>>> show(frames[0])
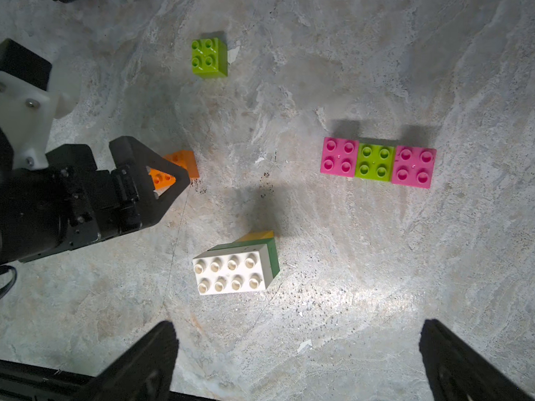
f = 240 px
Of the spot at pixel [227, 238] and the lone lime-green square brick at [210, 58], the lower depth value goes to the lone lime-green square brick at [210, 58].
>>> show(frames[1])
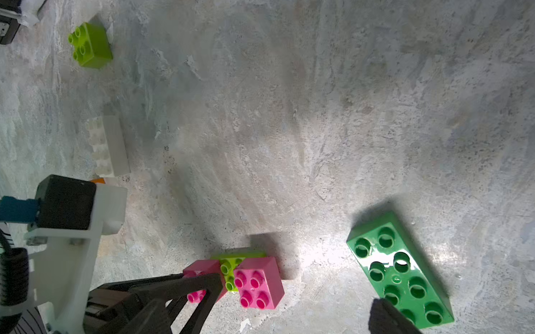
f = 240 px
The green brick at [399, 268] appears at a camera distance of 146 mm.
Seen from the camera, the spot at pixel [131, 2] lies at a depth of 239 mm.
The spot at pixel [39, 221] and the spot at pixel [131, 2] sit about 205 mm from each other.
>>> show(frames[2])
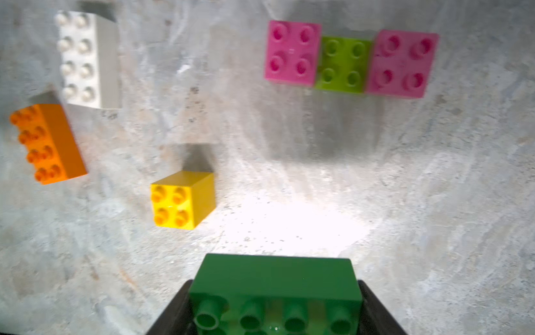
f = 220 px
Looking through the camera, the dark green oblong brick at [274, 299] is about 77 mm away.
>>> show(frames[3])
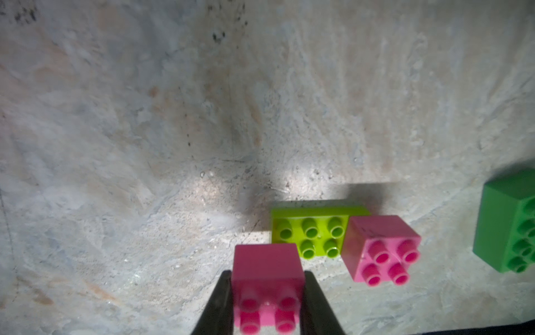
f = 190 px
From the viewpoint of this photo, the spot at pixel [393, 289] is 169 mm away.
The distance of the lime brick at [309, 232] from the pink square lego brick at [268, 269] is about 42 mm.
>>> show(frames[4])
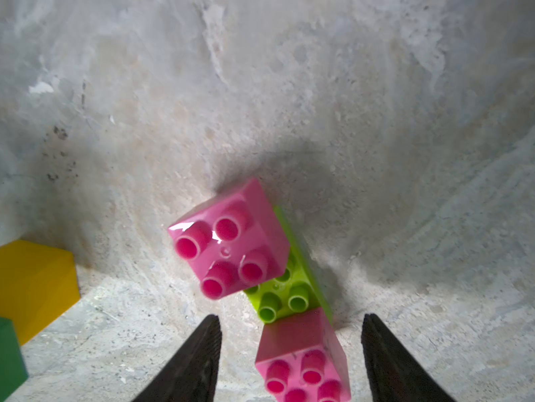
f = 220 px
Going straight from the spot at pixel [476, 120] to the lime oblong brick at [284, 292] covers 101 mm.
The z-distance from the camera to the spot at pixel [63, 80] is 103 mm.
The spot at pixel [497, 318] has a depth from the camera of 103 mm.
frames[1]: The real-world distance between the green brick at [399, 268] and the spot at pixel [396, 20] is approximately 137 mm.
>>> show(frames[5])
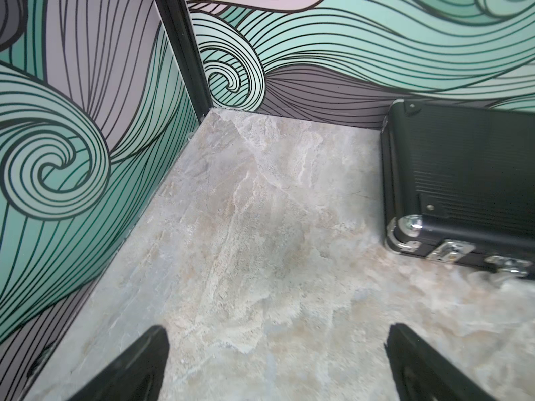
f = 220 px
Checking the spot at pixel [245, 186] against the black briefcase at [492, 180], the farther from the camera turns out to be the spot at pixel [245, 186].
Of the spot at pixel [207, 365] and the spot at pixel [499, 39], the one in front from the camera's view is the spot at pixel [207, 365].
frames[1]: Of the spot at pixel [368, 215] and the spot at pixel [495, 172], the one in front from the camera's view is the spot at pixel [495, 172].
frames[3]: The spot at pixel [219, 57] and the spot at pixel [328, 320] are 111 mm apart.
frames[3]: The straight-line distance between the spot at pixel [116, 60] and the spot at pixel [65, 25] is 21 mm.
